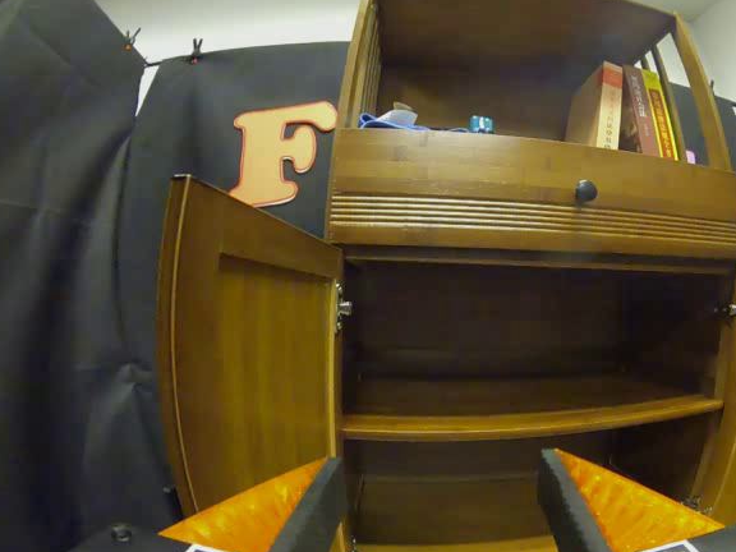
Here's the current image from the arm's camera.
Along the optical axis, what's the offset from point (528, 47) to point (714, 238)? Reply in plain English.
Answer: Just about -32.5 cm.
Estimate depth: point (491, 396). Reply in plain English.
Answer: It's roughly 59.1 cm from the lens.
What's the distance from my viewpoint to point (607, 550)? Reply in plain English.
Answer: Point (607, 550) sits about 6.4 cm away.
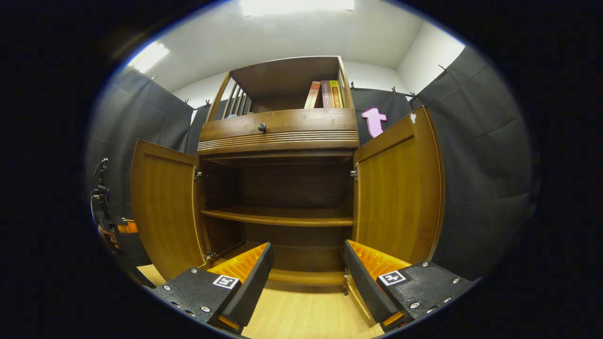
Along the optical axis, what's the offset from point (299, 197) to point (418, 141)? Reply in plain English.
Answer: Just about -66.3 cm.
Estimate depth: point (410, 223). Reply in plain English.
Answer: It's roughly 16.1 cm from the lens.
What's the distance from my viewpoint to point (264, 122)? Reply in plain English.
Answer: Point (264, 122) sits about 43.7 cm away.
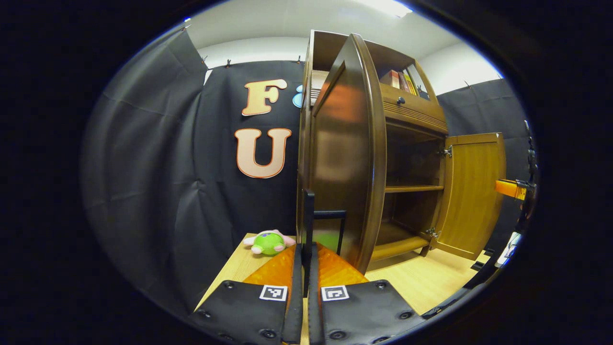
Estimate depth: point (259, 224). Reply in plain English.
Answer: It's roughly 84.7 cm from the lens.
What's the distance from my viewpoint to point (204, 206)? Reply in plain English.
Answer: Point (204, 206) sits about 72.6 cm away.
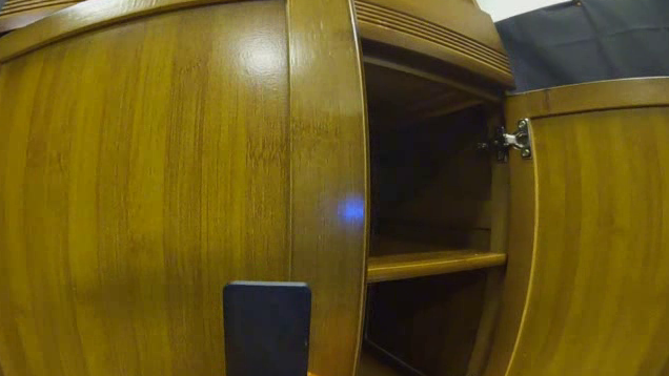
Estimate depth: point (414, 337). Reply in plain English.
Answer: It's roughly 53.5 cm from the lens.
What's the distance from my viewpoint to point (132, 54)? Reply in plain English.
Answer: Point (132, 54) sits about 17.0 cm away.
